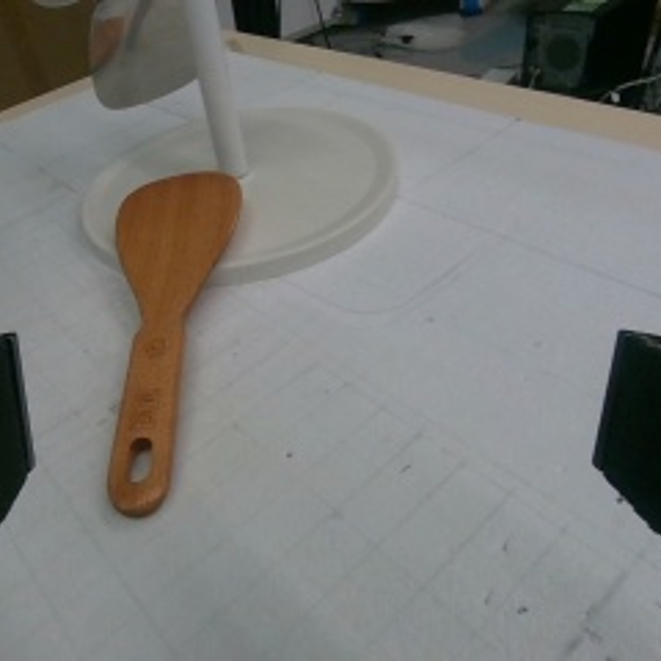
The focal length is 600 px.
Input: Suppose someone pokes the wooden handle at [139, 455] so it slides left in the picture; does it go toward the centre or away from the centre of the frame?
Output: away from the centre
Input: The wooden handle would end up on which side, left or right, if the picture were turned through 360°?
Output: left
